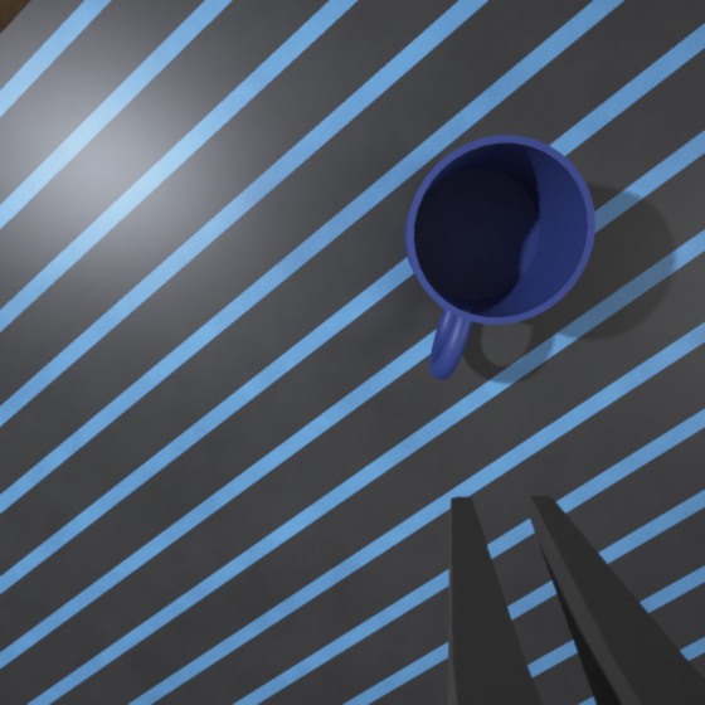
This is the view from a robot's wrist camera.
(1) Tell me the distance from the camera to the mug at pixel (497, 237). Measure in cm.
Solution: 28.9
(2) Tell me the distance from the camera to the surface at (691, 320). Measure in cm.
Solution: 29.3
(3) Tell me the distance from the camera to the surface at (494, 130). Measure in cm.
Solution: 28.1
(4) Tell me the distance from the camera to the surface at (256, 473). Measure in cm.
Solution: 33.6
(5) Tell me the distance from the camera to the surface at (322, 574). Measure in cm.
Solution: 34.7
(6) Tell me the distance from the camera to the surface at (550, 332). Measure in cm.
Solution: 30.1
(7) So how far is the mug at pixel (497, 237) from the surface at (256, 473) in cm?
Solution: 20.9
